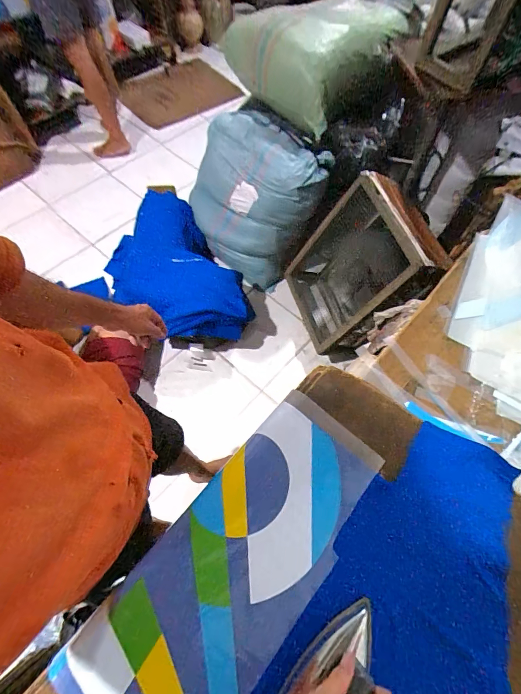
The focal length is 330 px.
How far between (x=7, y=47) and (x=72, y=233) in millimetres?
951

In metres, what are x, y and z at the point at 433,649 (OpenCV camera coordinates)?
(0.242, 0.425, 0.442)

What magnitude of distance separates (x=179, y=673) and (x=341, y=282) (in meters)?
1.463

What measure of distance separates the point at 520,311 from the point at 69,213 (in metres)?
2.171

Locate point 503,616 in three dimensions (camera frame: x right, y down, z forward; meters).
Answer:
(0.350, 0.389, 0.451)

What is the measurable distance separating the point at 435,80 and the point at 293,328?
1077 millimetres

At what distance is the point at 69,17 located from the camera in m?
1.704

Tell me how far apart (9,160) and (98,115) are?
57.0cm

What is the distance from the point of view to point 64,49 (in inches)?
73.25

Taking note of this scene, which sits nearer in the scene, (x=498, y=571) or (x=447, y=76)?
(x=498, y=571)

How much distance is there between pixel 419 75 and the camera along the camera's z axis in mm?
1184

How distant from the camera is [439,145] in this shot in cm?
164.7

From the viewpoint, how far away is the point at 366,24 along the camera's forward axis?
125.5 centimetres

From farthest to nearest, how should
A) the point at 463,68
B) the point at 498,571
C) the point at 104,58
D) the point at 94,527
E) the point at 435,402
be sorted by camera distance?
1. the point at 104,58
2. the point at 463,68
3. the point at 435,402
4. the point at 498,571
5. the point at 94,527

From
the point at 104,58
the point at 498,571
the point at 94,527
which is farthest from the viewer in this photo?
the point at 104,58

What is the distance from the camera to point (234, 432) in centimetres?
144.4

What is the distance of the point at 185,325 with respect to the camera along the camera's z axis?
1.326m

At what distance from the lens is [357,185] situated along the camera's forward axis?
123.9 centimetres

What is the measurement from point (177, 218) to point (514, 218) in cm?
134.0

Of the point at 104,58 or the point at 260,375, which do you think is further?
the point at 104,58

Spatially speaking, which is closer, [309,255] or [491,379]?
[491,379]

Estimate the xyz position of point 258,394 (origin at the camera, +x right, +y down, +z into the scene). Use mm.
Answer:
(-9, 209, 1455)

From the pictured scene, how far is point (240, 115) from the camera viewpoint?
1.294 m
